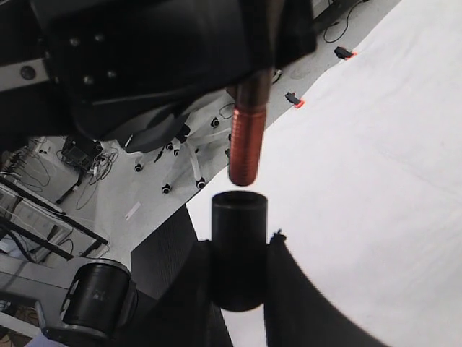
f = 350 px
How far back from the lens is the bolt (m)? Answer in JSON.
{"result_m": 0.113}

Can I get the width of the sleeve (m)? Answer in JSON.
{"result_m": 0.017}

how long is the thing, the sleeve
Measure in m. Answer in JSON.
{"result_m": 0.036}

depth from camera for the sleeve
Measure in m. Answer in JSON.
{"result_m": 0.105}

